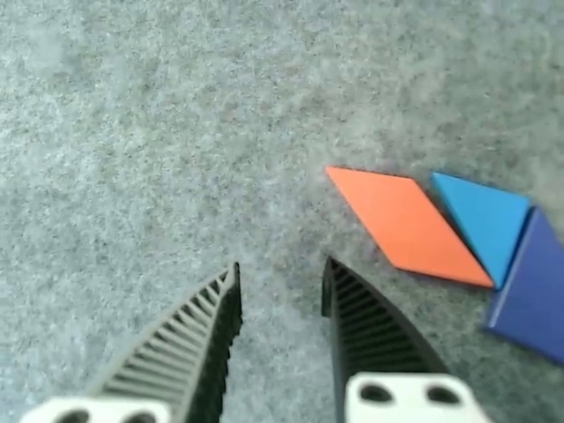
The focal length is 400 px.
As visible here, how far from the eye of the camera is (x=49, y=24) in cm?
21.1

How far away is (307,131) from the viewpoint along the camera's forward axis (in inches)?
6.69

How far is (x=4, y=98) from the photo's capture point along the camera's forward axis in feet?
0.673

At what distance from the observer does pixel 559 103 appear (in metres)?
0.154

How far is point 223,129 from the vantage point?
0.580ft

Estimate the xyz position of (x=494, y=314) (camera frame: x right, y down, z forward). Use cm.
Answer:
(7.3, 3.5, 13.7)

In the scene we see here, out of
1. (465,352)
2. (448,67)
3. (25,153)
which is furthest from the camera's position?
(25,153)

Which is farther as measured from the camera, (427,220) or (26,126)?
(26,126)

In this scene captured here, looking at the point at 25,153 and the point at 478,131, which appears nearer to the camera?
the point at 478,131

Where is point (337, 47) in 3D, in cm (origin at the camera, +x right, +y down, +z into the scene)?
(2.5, -7.4, 17.7)

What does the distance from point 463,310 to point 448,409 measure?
84mm

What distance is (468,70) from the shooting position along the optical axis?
0.536 ft

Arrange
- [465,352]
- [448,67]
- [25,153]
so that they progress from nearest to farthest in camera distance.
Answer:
[465,352] < [448,67] < [25,153]

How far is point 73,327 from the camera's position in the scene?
171 millimetres

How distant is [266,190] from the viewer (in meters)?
0.167

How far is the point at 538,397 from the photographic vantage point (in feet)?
0.450

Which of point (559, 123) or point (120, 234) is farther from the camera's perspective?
point (120, 234)

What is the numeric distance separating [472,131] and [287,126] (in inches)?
2.93

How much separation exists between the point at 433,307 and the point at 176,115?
136 millimetres

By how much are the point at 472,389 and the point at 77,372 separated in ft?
0.510

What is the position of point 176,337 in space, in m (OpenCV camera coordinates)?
(-0.025, 0.029, 0.094)

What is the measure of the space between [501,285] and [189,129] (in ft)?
0.460

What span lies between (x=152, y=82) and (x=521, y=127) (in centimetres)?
16.2
